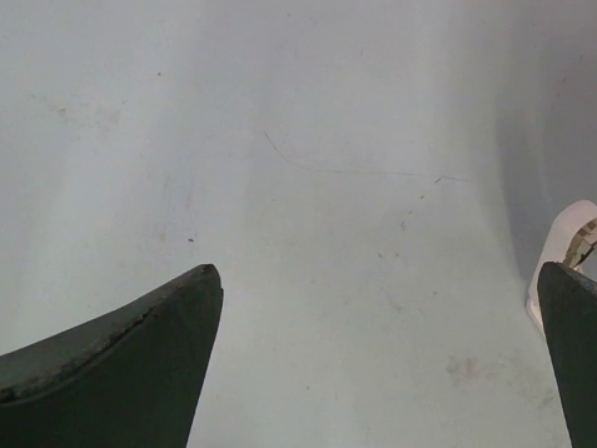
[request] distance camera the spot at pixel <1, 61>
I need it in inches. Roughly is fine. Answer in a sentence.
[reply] It's roughly 17 in from the lens.
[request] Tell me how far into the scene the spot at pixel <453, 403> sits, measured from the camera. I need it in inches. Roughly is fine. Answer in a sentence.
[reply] It's roughly 14 in from the lens.
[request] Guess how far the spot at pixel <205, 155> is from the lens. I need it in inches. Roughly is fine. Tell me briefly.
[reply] Approximately 16 in.
